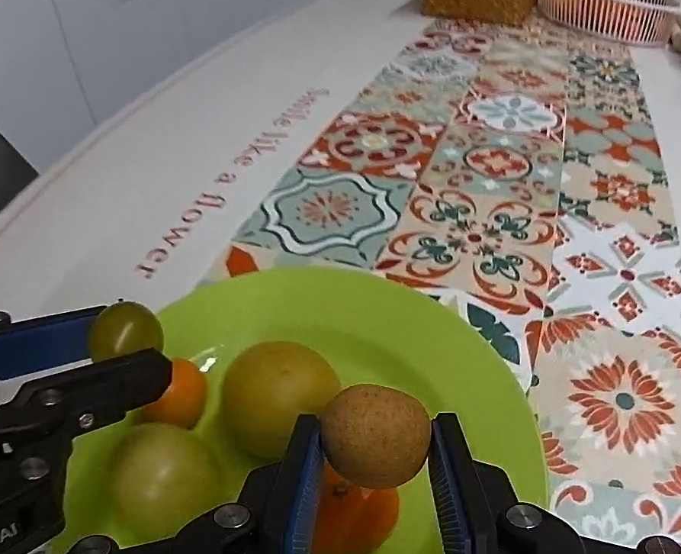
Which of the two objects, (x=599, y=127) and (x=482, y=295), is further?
(x=599, y=127)

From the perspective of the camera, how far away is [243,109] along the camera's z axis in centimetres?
44.9

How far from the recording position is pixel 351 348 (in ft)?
0.731

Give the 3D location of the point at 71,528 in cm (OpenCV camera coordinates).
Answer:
(-12.1, 10.7, 16.1)

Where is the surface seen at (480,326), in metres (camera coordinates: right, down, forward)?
(0.072, 0.026, 0.235)

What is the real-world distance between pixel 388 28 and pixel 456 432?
631 mm

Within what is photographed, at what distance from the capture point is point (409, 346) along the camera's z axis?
213mm

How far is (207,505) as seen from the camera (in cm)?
16.0

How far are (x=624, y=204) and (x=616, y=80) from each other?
264 mm

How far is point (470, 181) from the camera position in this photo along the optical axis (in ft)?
1.056

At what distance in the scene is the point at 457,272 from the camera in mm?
262

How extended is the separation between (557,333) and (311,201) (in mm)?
185

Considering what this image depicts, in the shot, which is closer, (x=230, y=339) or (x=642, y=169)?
(x=230, y=339)

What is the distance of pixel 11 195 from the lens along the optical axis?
0.431 m

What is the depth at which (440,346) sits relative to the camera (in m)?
0.208

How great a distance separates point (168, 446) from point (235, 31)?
1443 millimetres

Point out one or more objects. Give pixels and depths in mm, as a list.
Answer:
- brown fruit (377, 437): 99 mm

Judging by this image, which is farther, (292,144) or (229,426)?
(292,144)
